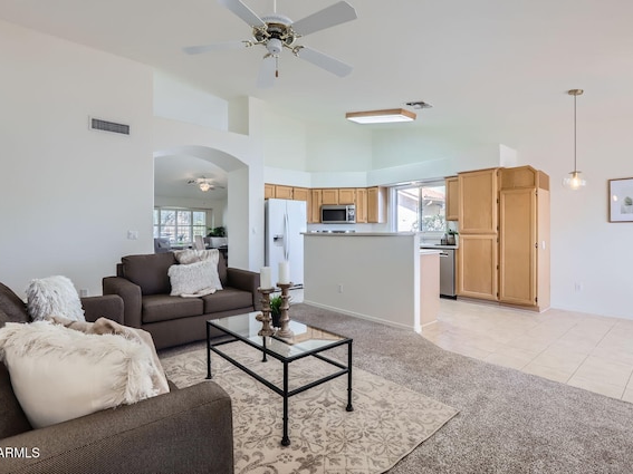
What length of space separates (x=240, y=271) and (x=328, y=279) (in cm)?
145

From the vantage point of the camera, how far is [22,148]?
3.77 metres

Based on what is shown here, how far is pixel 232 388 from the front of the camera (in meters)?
2.45

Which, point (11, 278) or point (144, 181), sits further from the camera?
point (144, 181)

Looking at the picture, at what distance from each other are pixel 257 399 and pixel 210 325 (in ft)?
2.22

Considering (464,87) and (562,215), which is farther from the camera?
(562,215)

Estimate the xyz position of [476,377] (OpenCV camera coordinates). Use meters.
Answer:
(1.25, 1.10, 2.64)

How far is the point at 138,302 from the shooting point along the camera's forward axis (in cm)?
295

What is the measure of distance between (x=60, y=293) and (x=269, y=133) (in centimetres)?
546

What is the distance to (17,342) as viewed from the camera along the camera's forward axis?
99 cm

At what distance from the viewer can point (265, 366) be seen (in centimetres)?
275

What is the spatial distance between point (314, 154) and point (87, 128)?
435cm

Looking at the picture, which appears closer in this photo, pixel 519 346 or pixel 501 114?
pixel 519 346

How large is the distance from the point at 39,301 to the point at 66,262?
2529mm

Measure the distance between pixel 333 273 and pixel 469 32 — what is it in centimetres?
317

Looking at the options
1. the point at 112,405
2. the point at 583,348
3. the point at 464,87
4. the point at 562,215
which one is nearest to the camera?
the point at 112,405

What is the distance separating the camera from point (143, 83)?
4530 millimetres

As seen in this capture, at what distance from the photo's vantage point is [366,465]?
1.66m

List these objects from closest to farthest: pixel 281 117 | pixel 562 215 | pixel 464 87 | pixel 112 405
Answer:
pixel 112 405
pixel 464 87
pixel 562 215
pixel 281 117

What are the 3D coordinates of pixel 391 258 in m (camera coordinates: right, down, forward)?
(0.91, 0.26, 4.10)

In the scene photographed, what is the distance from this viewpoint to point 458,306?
5.23 meters

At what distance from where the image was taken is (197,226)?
39.9ft

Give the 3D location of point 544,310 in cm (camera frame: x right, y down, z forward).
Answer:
(333, 107, 492)
